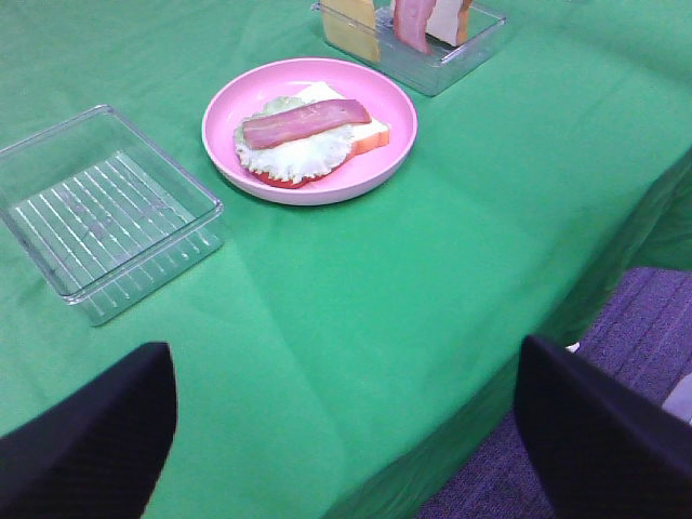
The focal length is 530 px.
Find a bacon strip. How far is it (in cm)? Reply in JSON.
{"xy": [316, 118], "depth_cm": 52.3}
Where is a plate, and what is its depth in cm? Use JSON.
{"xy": [267, 81], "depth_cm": 58.3}
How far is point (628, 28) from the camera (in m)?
0.695
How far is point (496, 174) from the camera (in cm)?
51.9
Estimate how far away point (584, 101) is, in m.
0.594
